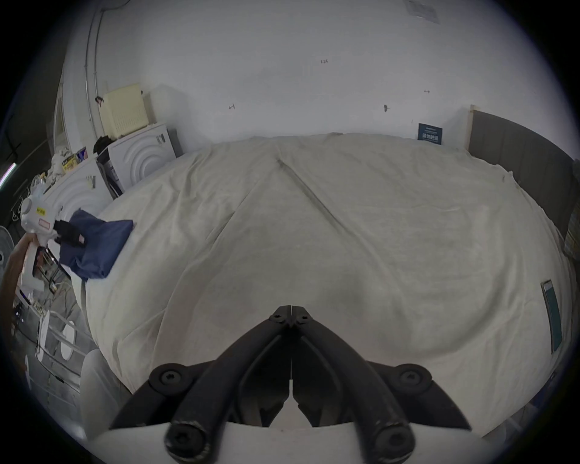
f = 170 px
Q: I need to know which is nearer the camera, the spot at pixel x=419, y=352 or the spot at pixel x=154, y=178.
A: the spot at pixel x=419, y=352
Q: i need the depth for the spot at pixel x=274, y=164
A: 48.7 cm
Q: Estimate the distance from the camera to the spot at pixel x=234, y=240.
A: 25.7 cm
Q: How much distance lies between the spot at pixel x=417, y=132 and the spot at pixel x=234, y=240, point to point?
A: 115.8 cm
Q: Depth to the spot at pixel x=335, y=144, please.
A: 62.1 cm
